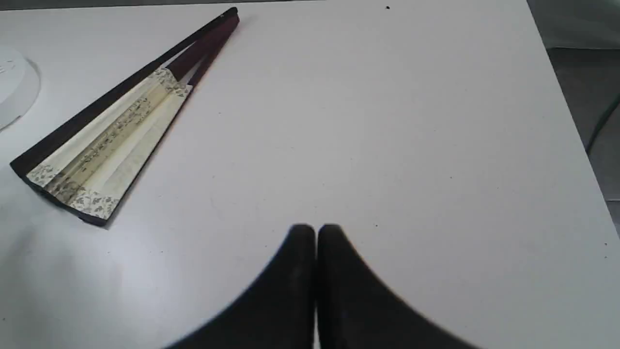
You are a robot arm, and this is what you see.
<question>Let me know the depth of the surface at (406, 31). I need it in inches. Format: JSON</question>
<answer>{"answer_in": 22.9}</answer>
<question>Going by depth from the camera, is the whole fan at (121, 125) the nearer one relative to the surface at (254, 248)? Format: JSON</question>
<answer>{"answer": false}</answer>
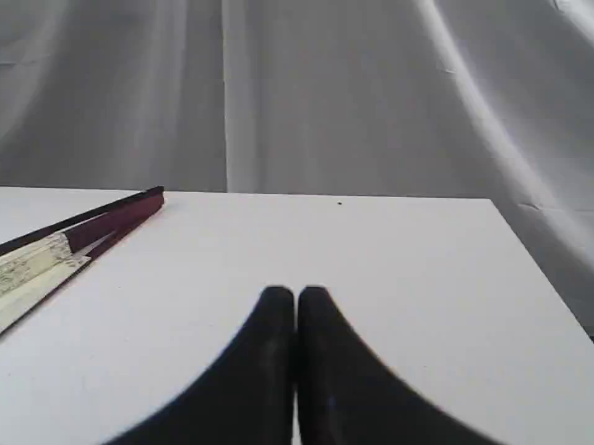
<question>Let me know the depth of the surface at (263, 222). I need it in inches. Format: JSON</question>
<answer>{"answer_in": 24.6}</answer>
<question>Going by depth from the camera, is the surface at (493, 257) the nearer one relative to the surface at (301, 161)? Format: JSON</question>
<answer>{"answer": true}</answer>
